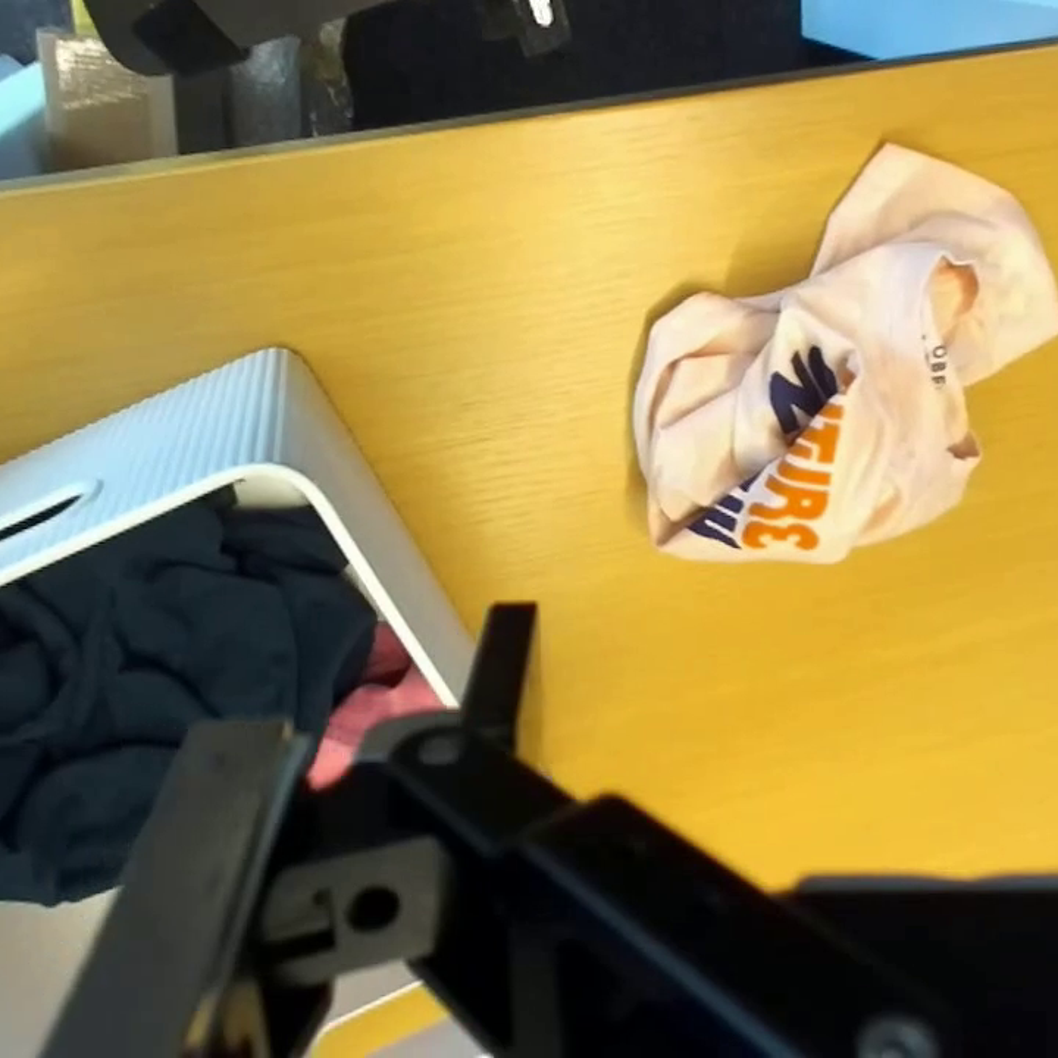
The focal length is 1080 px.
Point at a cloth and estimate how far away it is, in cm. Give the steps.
Pixel: (805, 445)
Opposite edges: (649, 532), (1036, 235)
Span in the image = sqrt((1036 - 649)**2 + (532 - 235)**2) = 488 px
True span ~ 27.1 cm
Distance from the camera = focal length * true span / span in the image = 1080 * 27.1 / 488 = 60.0 cm
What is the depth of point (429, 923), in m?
0.115
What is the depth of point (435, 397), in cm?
56.8
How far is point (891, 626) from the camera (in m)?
0.719
